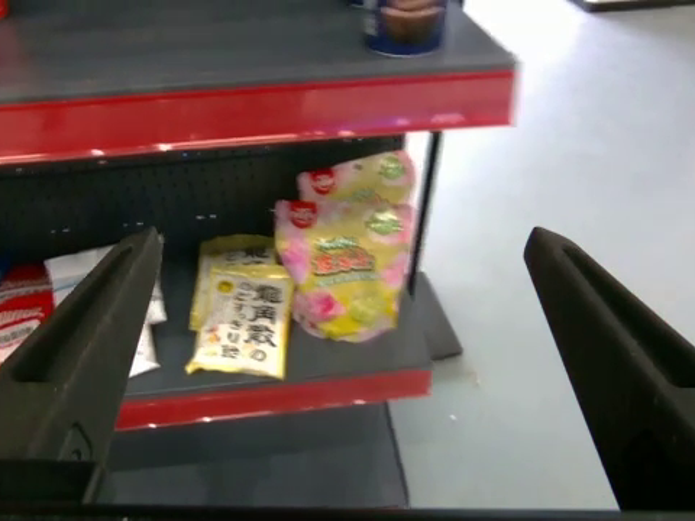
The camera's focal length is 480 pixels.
Operator: the yellow bag at (241, 326) how wide
Answer in a sentence.
Robot: A gripper closing on the yellow bag at (241, 326) needs an opening of about 11.9 cm.
Operator: Estimate depth: the pink-and-green bag at (352, 253). Answer in a sentence.
Robot: Measured from the camera, the pink-and-green bag at (352, 253) is 61.7 cm away.
Operator: how far is the yellow bag at (241, 326) from the pink-and-green bag at (352, 253) in real life
Answer in a sentence.
Robot: Going straight from the pink-and-green bag at (352, 253) to the yellow bag at (241, 326) covers 19.7 cm.
Operator: i need the depth for the yellow bag at (241, 326)
Answer in a sentence.
Robot: The distance between the lens and the yellow bag at (241, 326) is 68.7 cm.
